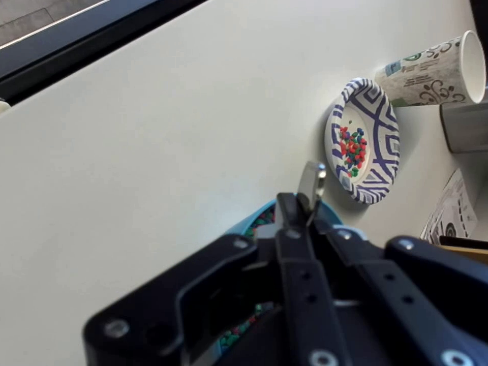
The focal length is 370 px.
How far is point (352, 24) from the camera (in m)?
0.486
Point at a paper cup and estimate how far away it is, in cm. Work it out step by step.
Location: (438, 77)
Edge pixels: (423, 50), (445, 103)
Size in pixels = sqrt((445 - 423)^2 + (103 - 50)^2) = 57 px
True size: about 7.2 cm
Depth = focal length * true size / size in pixels = 370 * 7.2 / 57 = 46.7 cm
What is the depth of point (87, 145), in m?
0.260
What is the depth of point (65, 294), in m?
0.249
